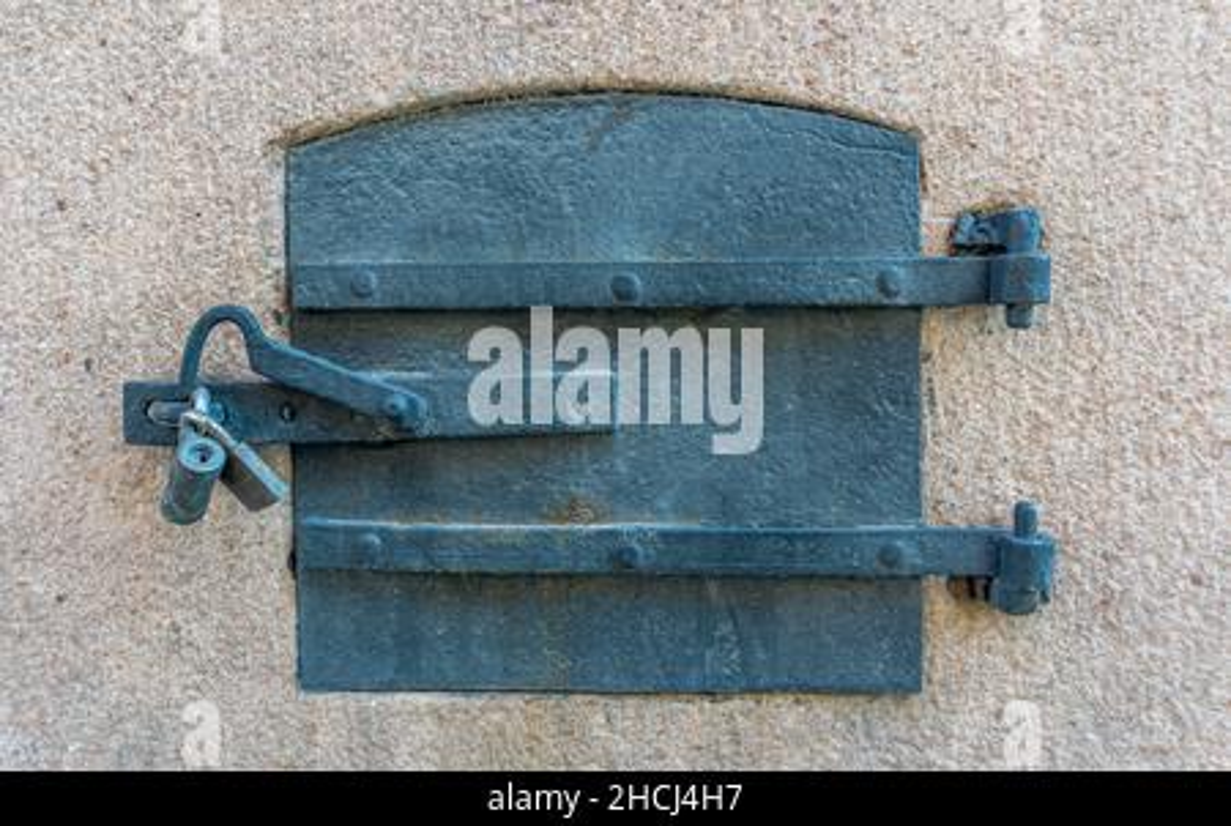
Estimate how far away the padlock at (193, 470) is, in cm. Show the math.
Endpoints: (205, 435), (179, 525)
Real size ~ 8.3 cm
Apparent size = sqrt((205 - 179)**2 + (525 - 435)**2) = 94 px
Focal length ~ 1220 px
Depth = focal length * real size / apparent size = 1220 * 8.3 / 94 = 107.7 cm
